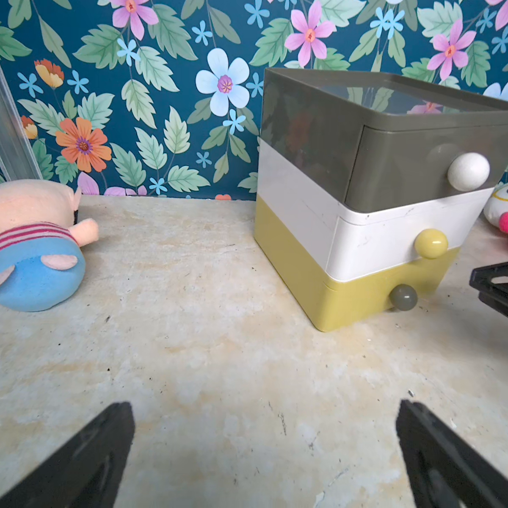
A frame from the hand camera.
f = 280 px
Which way and how far, horizontally and vertically, to line the fingers up with the white knob at x=468, y=170?
[A] 158 mm left / 42 mm down
[B] 158 mm right / 42 mm up
[C] 158 mm right / 42 mm down
[D] 158 mm left / 42 mm up
B
Quick check: fingertips to the yellow knob at x=430, y=244, along the approach axis, how far?
[A] 689 mm
[B] 184 mm
[C] 356 mm
B
Can you confirm the yellow knob at x=430, y=244 lies to the right of the end effector?
[A] No
[B] Yes
B
